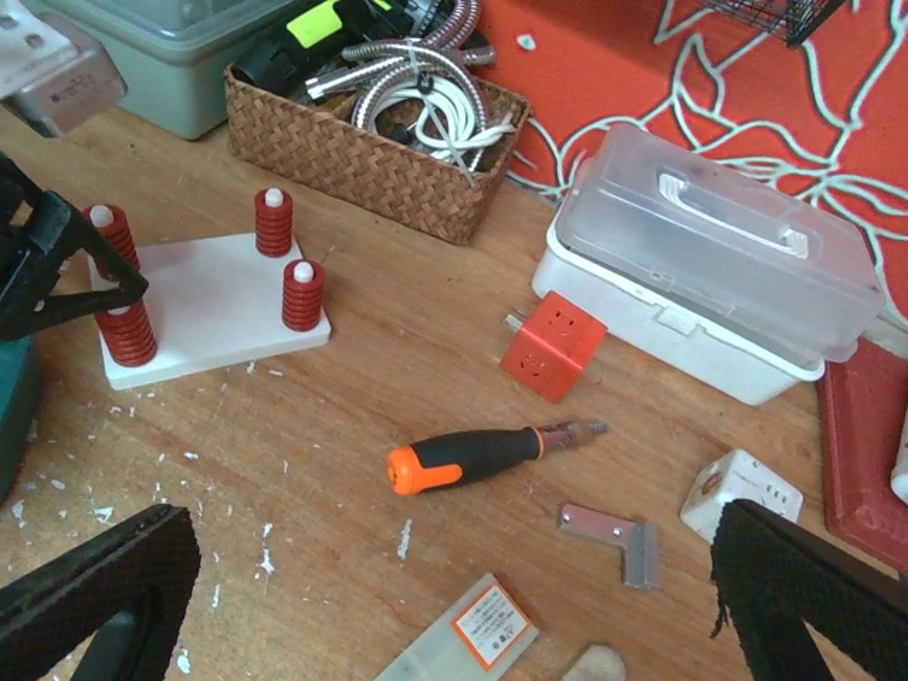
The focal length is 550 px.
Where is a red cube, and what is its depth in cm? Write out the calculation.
Location: (555, 344)
Edge pixels: (526, 387), (579, 308)
Apparent size = sqrt((579 - 526)^2 + (387 - 308)^2) = 95 px
Real size: about 8.0 cm
Depth = focal length * real size / apparent size = 550 * 8.0 / 95 = 46.3 cm
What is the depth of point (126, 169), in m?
0.51
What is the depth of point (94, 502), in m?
0.34
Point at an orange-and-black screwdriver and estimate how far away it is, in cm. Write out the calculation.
Location: (477, 456)
Edge pixels: (493, 429), (502, 471)
Apparent size = sqrt((502 - 493)^2 + (471 - 429)^2) = 43 px
Real size: about 3.0 cm
Depth = focal length * real size / apparent size = 550 * 3.0 / 43 = 38.4 cm
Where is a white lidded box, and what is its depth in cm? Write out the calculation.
Location: (708, 277)
Edge pixels: (565, 197), (858, 343)
Apparent size = sqrt((858 - 565)^2 + (343 - 197)^2) = 327 px
Real size: about 26.9 cm
Depth = focal length * real size / apparent size = 550 * 26.9 / 327 = 45.2 cm
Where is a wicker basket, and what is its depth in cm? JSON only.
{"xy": [376, 144], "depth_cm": 48.3}
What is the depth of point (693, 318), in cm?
47.2
